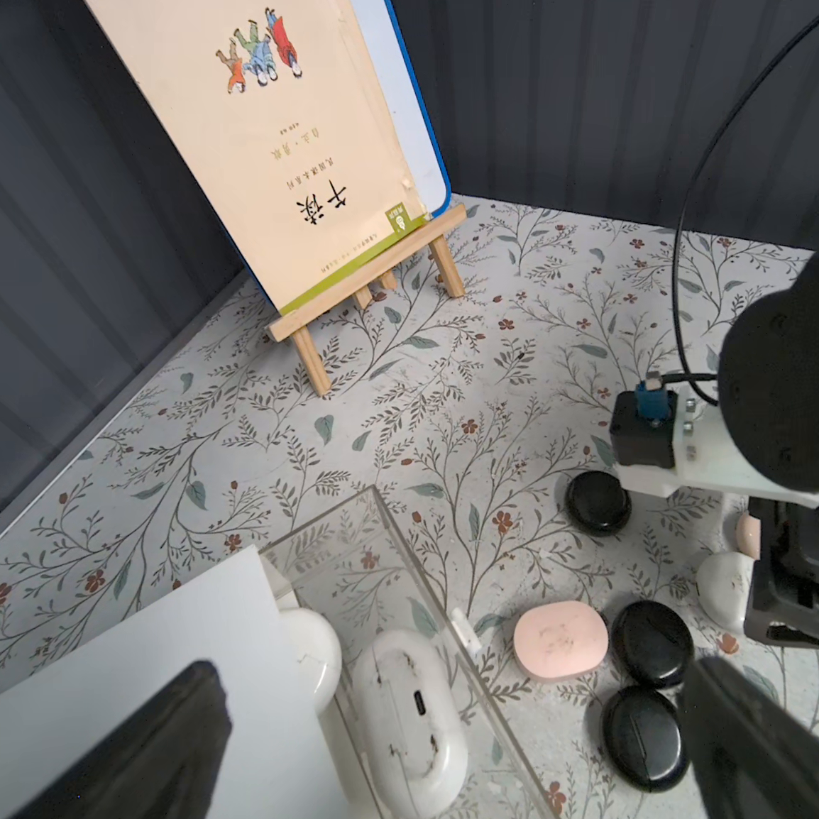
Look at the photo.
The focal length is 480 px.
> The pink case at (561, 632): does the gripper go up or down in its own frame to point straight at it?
down
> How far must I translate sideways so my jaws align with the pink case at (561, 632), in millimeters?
right 68
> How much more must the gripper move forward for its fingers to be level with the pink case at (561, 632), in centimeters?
14.3
